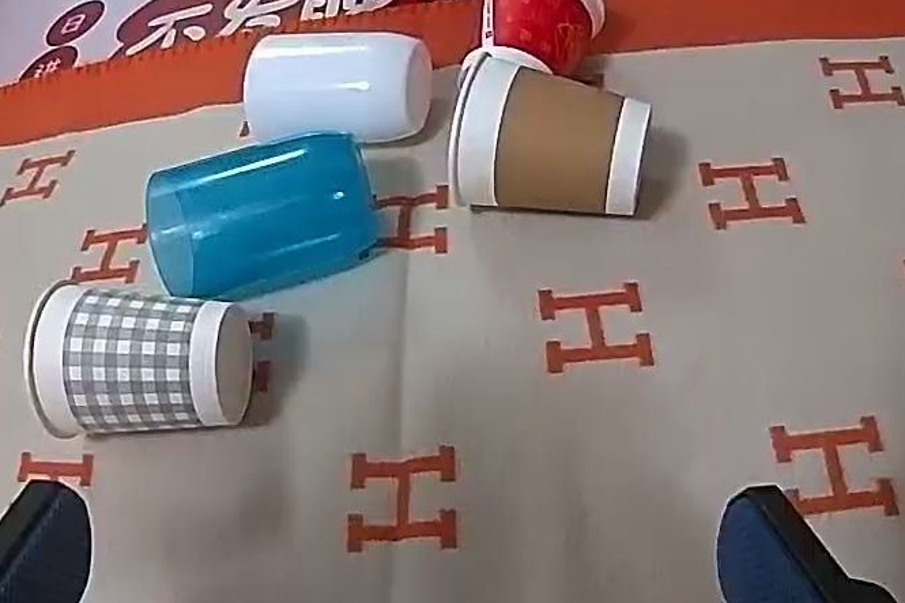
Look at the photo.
Q: Shifting the red cup at x=538, y=2 which way, right or left in the camera view, would widen the horizontal gap between it and the blue plastic cup at x=266, y=217?
[a] right
[b] left
A: a
Q: If the image were rotated 90 degrees counterclockwise, would the red cup at x=538, y=2 be above or below the blue plastic cup at x=266, y=217?
[a] above
[b] below
A: a
